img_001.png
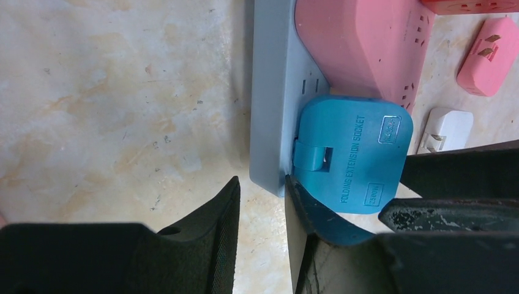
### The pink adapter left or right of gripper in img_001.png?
Right

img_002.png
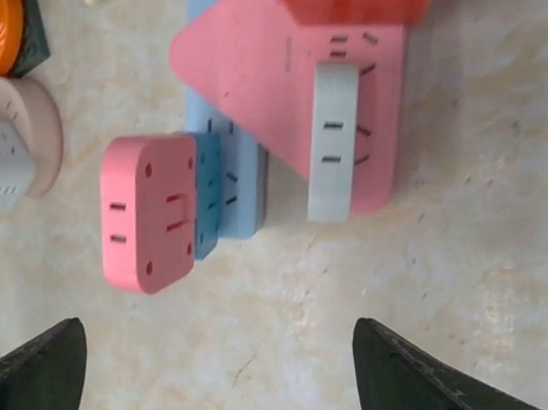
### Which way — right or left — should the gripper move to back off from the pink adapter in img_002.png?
Right

